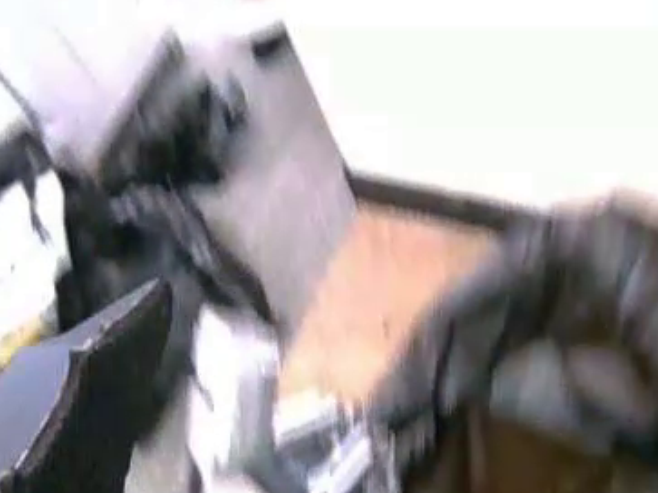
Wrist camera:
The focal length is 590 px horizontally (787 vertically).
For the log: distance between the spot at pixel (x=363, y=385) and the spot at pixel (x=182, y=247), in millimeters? 312 mm.
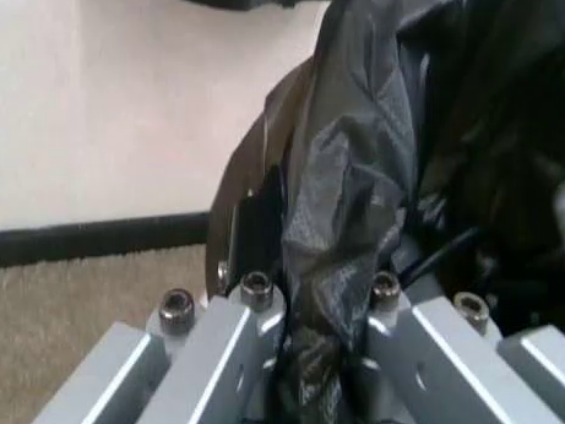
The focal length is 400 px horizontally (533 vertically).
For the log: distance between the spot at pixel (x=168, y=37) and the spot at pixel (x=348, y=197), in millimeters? 407 mm.
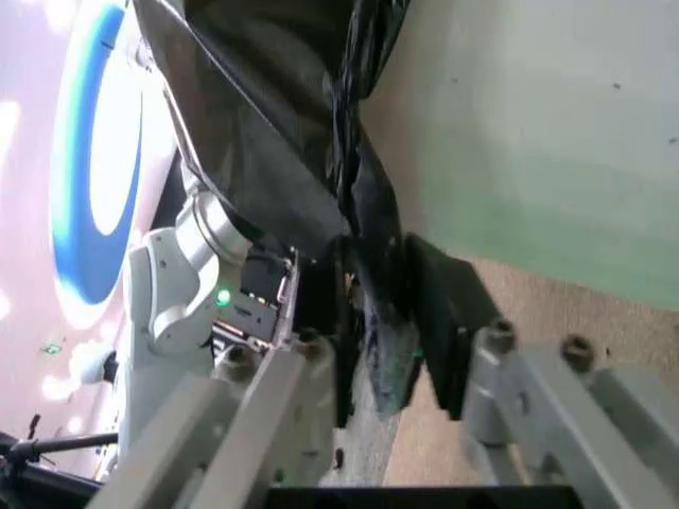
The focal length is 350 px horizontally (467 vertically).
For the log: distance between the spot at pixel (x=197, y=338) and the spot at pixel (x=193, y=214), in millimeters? 101 mm.
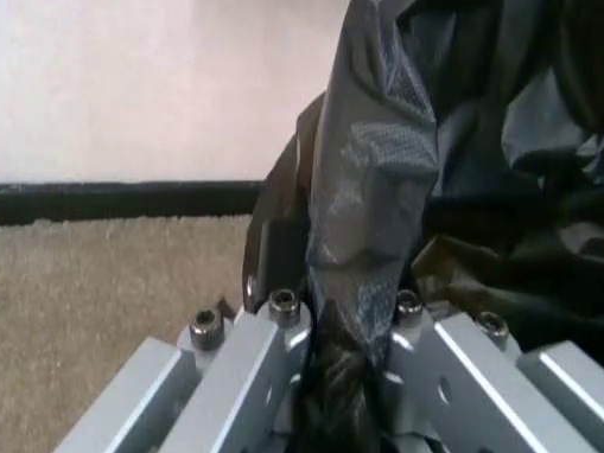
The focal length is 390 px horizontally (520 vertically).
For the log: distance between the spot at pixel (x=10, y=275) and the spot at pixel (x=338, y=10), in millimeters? 456 mm.
